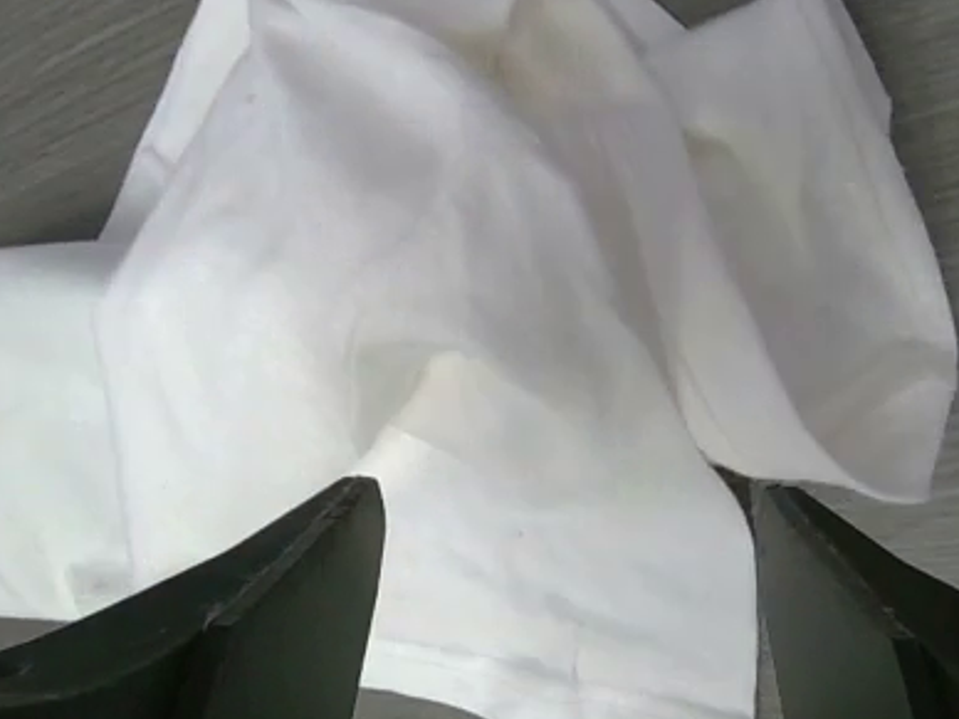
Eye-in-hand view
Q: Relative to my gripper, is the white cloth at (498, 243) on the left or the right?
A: Going by the photo, left.
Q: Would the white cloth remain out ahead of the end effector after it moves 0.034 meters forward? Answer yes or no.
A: yes
